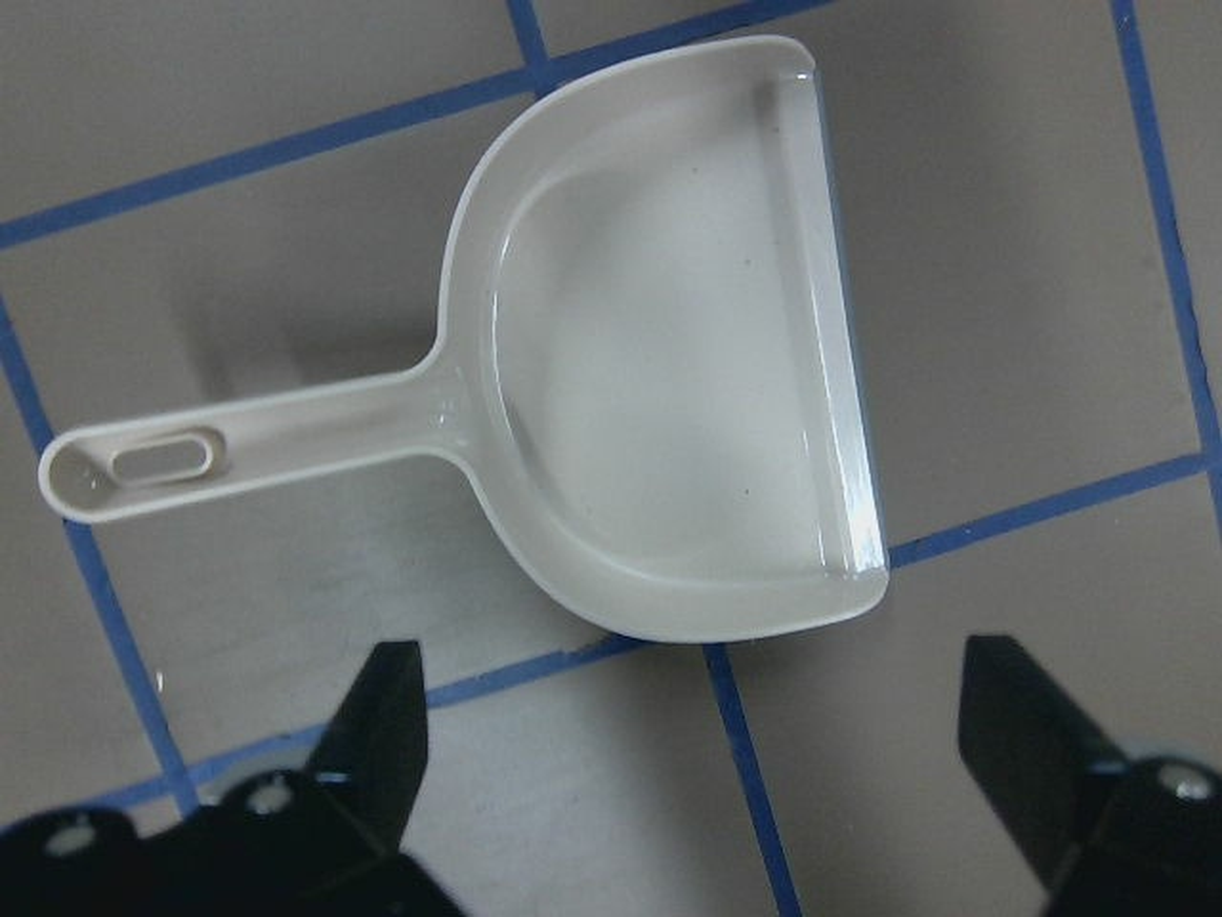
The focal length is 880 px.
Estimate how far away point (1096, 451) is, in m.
0.40
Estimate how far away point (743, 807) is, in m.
0.39
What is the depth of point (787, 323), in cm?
37.4
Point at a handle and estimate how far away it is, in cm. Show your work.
Position in the image: (104, 472)
Edges: (41, 482), (466, 404)
Span in pixels = √((466 − 41)² + (482 − 404)²) = 432 px
True span ≈ 15.8 cm
Distance = focal length × true span ÷ span in pixels = 880 × 15.8 ÷ 432 = 32.2 cm
